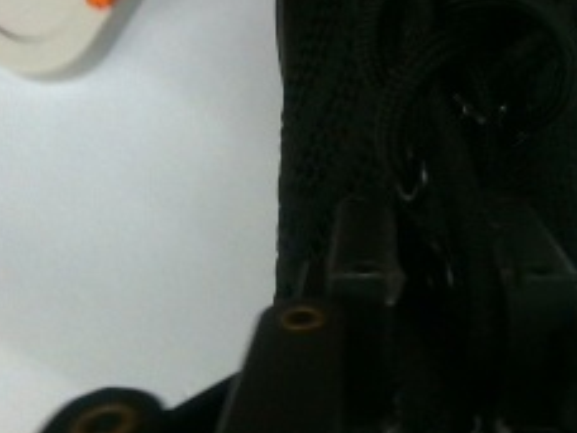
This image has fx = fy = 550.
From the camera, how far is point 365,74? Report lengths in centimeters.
10.8
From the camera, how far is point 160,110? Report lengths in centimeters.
18.1
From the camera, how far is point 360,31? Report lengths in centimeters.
10.5
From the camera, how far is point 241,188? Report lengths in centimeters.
18.0
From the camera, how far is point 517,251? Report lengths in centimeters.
7.9
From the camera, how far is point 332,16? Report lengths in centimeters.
11.6
